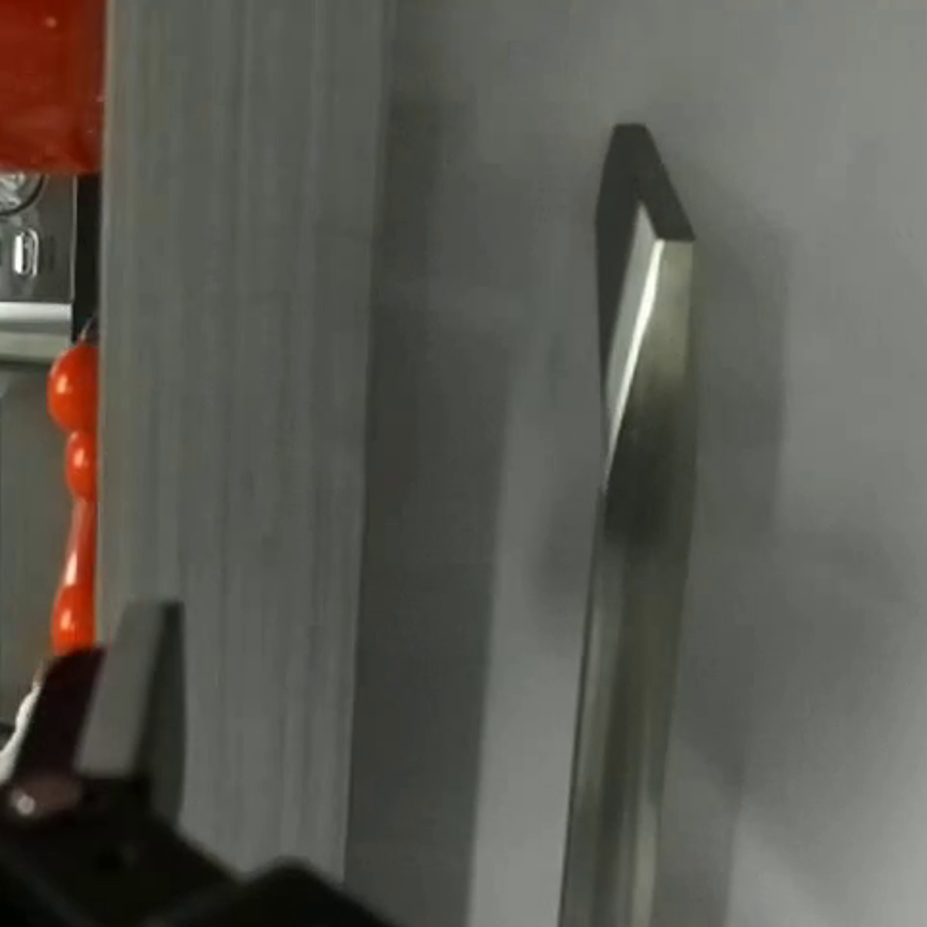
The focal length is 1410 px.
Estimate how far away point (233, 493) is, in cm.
20.0
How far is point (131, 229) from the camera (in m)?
0.19
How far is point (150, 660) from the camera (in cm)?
13.9
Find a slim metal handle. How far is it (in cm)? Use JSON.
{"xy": [639, 224], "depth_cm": 20.6}
